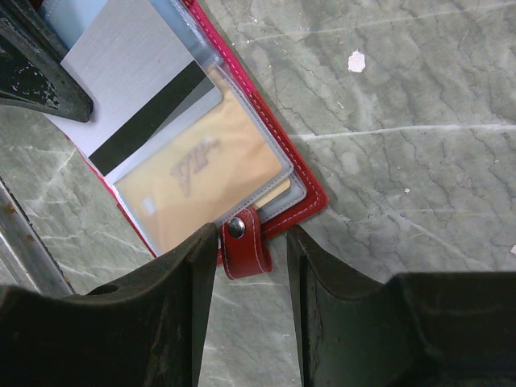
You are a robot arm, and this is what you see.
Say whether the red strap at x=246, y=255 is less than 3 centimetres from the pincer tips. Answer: Yes.
